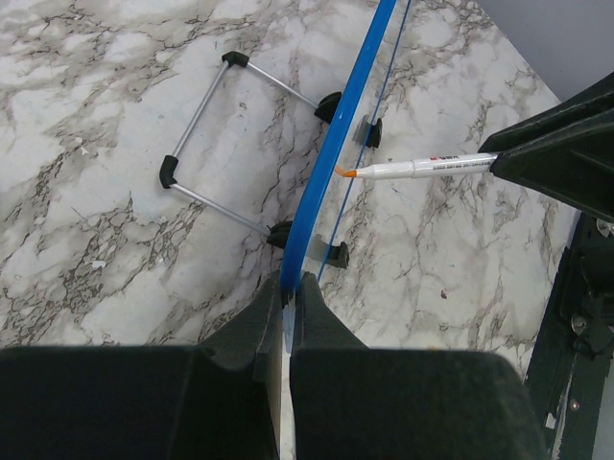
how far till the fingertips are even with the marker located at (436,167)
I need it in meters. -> 0.065 m
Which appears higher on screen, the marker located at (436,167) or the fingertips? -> The marker located at (436,167)
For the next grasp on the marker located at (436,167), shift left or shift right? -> Right
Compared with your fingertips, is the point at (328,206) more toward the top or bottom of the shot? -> Top
